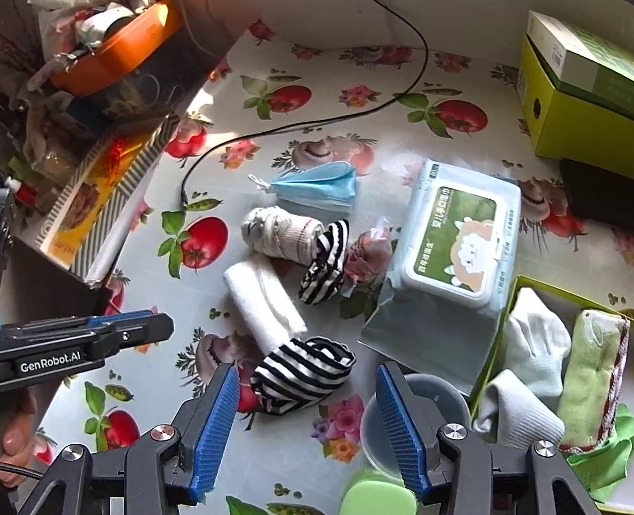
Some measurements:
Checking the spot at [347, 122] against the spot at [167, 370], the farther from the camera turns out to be the spot at [347, 122].
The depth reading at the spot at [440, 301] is 20 centimeters.
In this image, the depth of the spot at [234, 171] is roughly 40 centimeters.
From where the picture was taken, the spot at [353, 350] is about 26 centimeters away.
